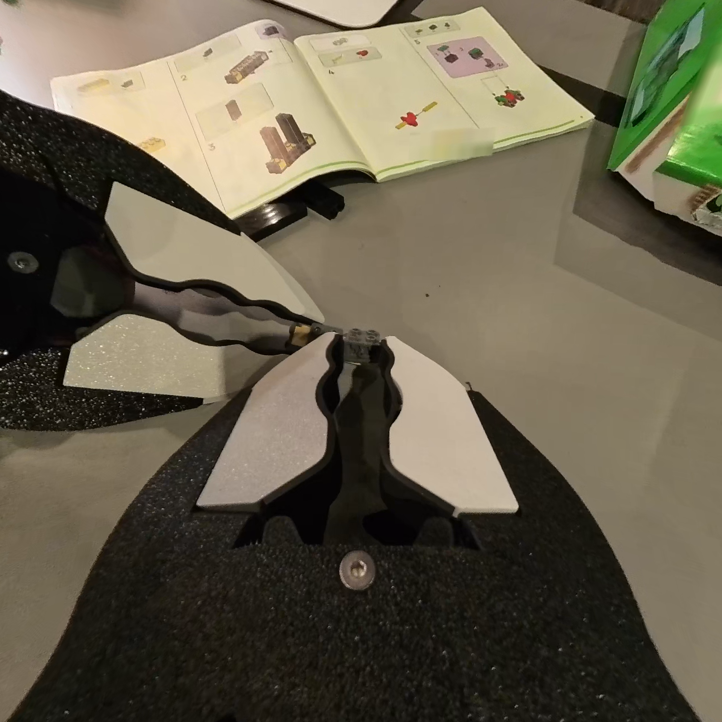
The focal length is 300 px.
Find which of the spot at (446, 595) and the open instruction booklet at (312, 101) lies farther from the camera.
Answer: The open instruction booklet at (312, 101)
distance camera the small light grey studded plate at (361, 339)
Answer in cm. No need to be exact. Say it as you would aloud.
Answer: Fourteen centimetres
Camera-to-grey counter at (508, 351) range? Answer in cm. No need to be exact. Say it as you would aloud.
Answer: Eighteen centimetres
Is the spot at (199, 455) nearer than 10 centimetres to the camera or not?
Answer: Yes
